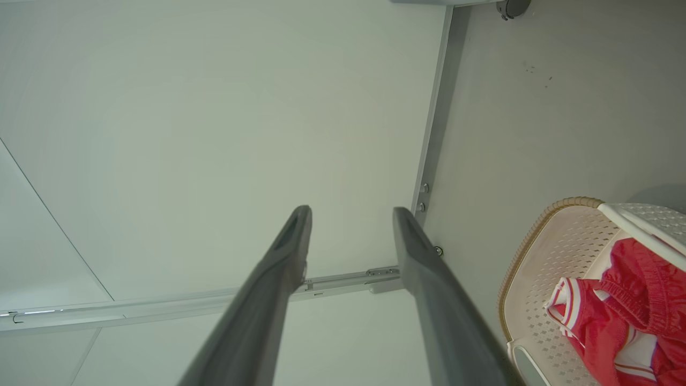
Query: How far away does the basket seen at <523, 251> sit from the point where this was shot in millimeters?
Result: 393
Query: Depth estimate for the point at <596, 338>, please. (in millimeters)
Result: 323
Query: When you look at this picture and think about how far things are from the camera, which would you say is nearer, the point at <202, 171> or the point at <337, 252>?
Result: point at <202, 171>
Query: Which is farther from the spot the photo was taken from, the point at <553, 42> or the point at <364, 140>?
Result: point at <364, 140>
